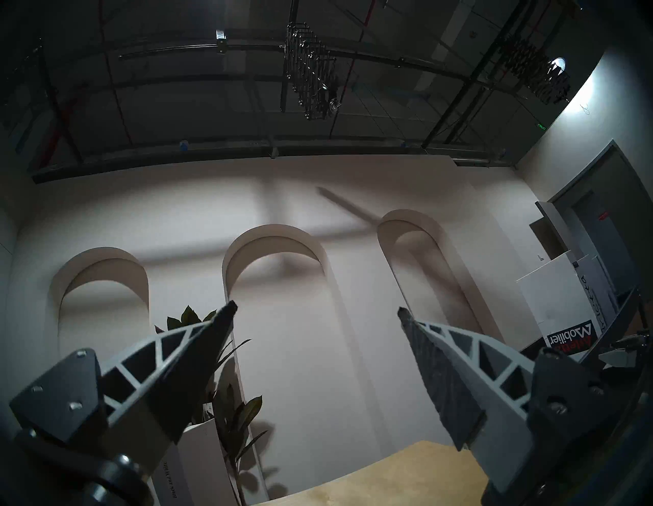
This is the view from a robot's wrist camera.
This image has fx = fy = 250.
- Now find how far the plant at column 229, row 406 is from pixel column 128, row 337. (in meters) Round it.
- 0.89 m
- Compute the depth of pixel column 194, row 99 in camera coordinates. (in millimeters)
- 3217 mm
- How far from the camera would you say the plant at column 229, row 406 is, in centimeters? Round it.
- 127 cm
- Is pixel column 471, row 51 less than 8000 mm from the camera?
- yes
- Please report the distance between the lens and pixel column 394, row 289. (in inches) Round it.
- 76 in
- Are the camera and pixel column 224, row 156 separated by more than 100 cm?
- yes
